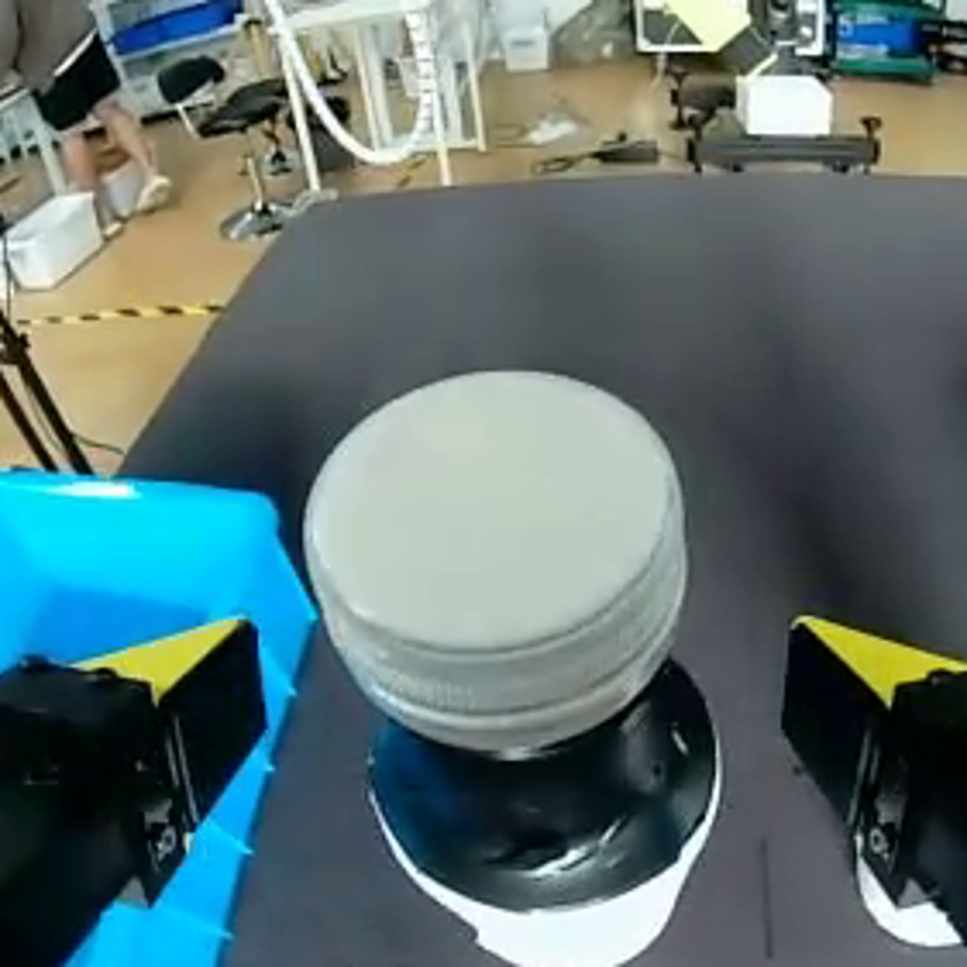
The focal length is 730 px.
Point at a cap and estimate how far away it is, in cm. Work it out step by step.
Location: (493, 521)
Edges: (321, 606), (682, 516)
Span in pixels = √((682 − 321)² + (606 − 516)²) = 372 px
True span ≈ 3.7 cm
Distance from the camera = focal length × true span / span in pixels = 730 × 3.7 / 372 = 7.3 cm
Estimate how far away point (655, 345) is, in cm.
41.5
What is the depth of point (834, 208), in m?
0.540
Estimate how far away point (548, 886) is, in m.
0.089
